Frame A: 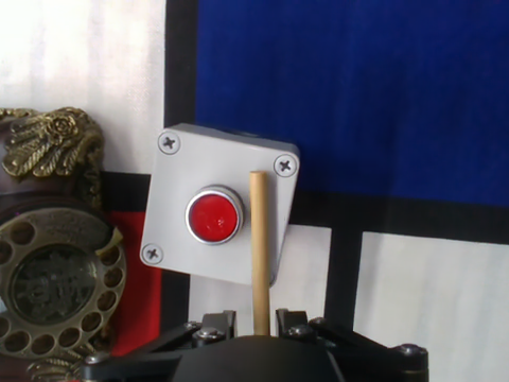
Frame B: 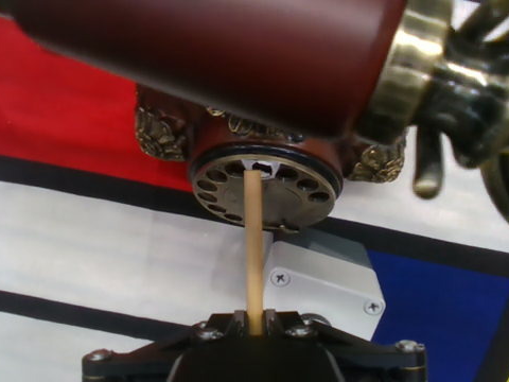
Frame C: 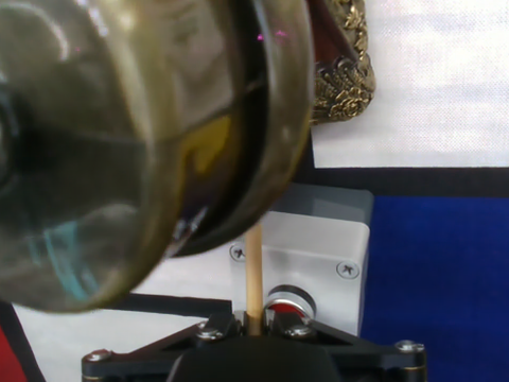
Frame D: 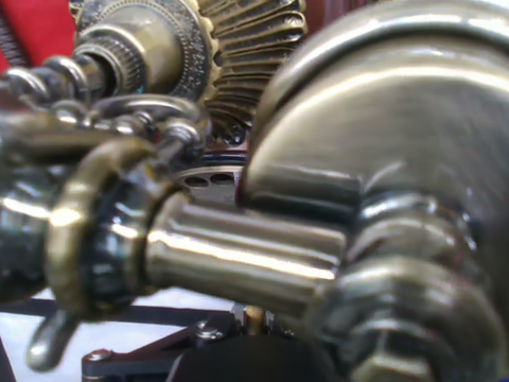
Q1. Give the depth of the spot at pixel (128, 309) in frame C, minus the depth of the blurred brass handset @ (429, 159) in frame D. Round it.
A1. 15in.

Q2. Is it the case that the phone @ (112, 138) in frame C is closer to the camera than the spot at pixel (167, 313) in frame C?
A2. Yes.

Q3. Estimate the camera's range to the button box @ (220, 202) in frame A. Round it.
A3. 9in.

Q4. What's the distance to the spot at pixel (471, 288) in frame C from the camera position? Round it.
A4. 13in.

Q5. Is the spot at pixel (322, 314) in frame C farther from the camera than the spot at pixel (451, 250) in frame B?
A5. No.

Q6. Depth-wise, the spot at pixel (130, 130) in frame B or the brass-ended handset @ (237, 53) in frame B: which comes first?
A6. The brass-ended handset @ (237, 53) in frame B.

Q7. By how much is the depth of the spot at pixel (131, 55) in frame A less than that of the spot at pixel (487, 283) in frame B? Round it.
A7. 2in.

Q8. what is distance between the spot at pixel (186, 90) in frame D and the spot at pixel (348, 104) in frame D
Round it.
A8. 5in.

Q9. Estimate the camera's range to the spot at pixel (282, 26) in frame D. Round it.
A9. 8in.

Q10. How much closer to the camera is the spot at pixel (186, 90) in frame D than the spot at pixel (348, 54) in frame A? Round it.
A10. 5in.

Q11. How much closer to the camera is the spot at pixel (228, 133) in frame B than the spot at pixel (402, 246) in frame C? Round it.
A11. 3in.

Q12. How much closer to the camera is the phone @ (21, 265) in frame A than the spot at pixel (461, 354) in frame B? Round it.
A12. 6in.

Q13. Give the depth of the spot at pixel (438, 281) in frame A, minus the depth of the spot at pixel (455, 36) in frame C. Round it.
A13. 3in.

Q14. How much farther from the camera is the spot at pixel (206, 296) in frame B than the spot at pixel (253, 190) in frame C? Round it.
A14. 13in.

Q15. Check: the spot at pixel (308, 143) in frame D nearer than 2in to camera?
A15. No.

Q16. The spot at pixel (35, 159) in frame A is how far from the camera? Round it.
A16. 11in.

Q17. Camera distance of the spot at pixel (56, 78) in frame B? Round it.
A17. 14in.

